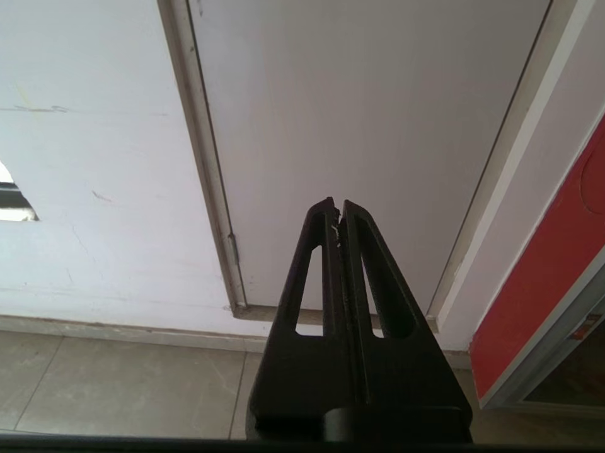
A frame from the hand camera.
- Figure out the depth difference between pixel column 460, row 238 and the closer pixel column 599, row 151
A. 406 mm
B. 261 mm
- B
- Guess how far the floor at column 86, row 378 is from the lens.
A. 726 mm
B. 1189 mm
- B
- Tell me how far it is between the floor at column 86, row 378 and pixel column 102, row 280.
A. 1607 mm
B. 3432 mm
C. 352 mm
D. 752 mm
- C
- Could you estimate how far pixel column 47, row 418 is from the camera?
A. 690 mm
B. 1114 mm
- B
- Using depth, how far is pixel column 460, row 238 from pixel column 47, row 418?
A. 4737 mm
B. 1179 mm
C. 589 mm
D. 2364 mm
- B
